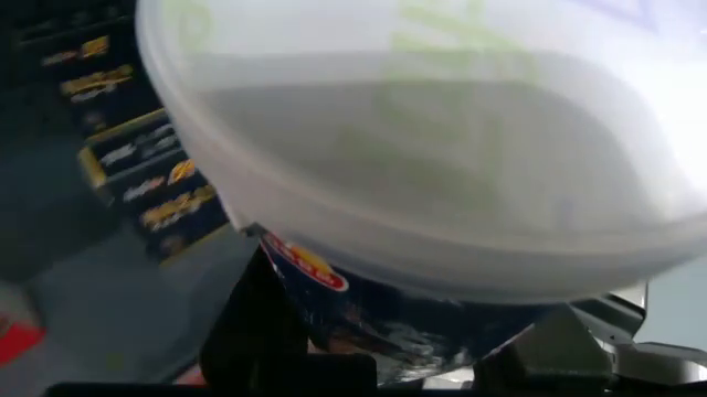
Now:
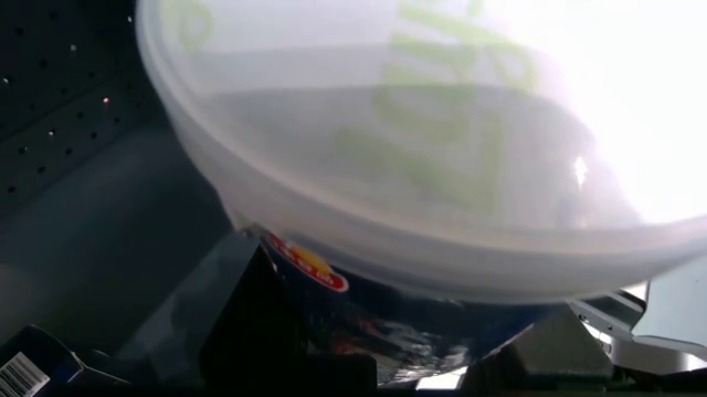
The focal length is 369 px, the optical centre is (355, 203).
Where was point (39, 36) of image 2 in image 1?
out of view
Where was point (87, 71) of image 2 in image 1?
out of view
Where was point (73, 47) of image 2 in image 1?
out of view
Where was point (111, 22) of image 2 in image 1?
out of view
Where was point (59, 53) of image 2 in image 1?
out of view
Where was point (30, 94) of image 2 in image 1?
out of view
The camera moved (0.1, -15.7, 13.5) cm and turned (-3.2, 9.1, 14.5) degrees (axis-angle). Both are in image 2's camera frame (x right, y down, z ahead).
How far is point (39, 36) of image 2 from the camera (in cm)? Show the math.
Match in image 1: out of view, so can't triangulate
Depth ≈ 26.5 cm
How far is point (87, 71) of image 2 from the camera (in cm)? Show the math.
Match in image 1: out of view, so can't triangulate
Depth ≈ 30.3 cm
